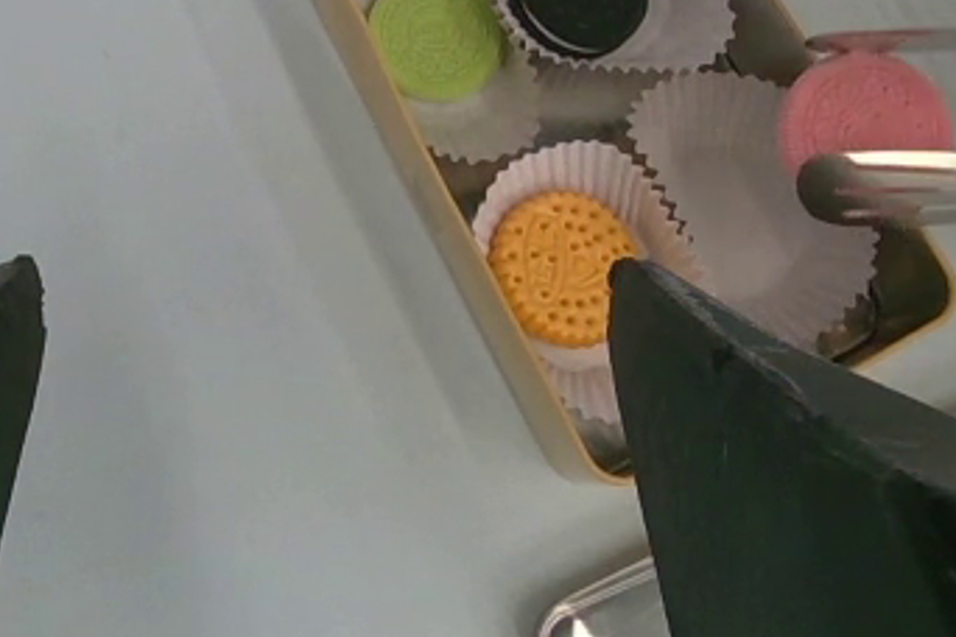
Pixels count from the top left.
### Sorting the orange cookie near x=557, y=244 and the pink cookie near x=862, y=99 by pixel x in ascending order, which comes first, the orange cookie near x=557, y=244 or the pink cookie near x=862, y=99?
a: the pink cookie
b: the orange cookie
b: the orange cookie

### If the pink cookie near x=862, y=99 were dragged vertically to the bottom of the photo, would the bottom-left quarter contain it?
a: no
b: yes
a: no

